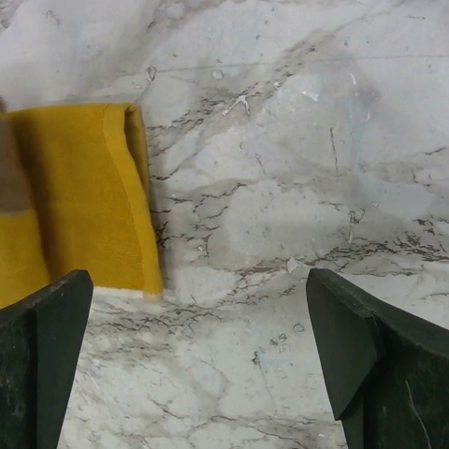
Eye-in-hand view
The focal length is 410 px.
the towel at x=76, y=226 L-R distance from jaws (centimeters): left by 8.6
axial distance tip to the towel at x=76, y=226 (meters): 0.092
